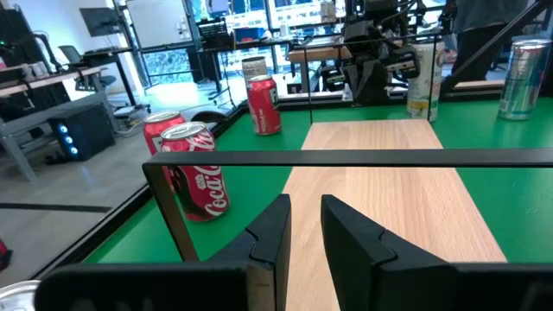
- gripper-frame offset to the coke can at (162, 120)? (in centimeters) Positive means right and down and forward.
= -18.2, 3.2, 30.3
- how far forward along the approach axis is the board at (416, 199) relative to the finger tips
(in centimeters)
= 15.2
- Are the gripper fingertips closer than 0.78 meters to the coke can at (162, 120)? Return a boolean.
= True
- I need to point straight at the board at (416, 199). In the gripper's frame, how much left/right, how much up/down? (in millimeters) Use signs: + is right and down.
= 126, 80
